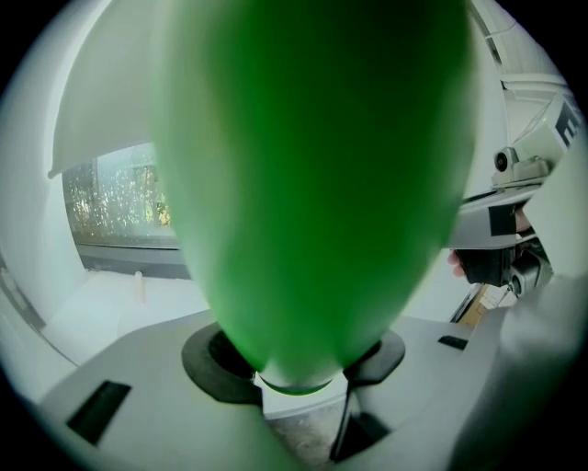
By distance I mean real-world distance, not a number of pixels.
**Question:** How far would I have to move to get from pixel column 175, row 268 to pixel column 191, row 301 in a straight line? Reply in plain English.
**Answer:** From pixel column 175, row 268 to pixel column 191, row 301 it is 0.112 m.

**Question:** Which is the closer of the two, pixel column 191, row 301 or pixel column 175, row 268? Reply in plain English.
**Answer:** The nearer to the camera, of pixel column 191, row 301 and pixel column 175, row 268, is pixel column 191, row 301.

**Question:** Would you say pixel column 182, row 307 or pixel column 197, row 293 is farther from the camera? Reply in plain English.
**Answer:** Of pixel column 182, row 307 and pixel column 197, row 293, the more distant from the viewpoint is pixel column 197, row 293.

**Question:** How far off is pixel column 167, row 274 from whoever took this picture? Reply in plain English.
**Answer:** The camera sees pixel column 167, row 274 at a depth of 0.298 m.

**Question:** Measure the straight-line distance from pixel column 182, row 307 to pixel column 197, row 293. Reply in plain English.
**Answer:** Taking depth into account, pixel column 182, row 307 and pixel column 197, row 293 are 0.049 m apart.

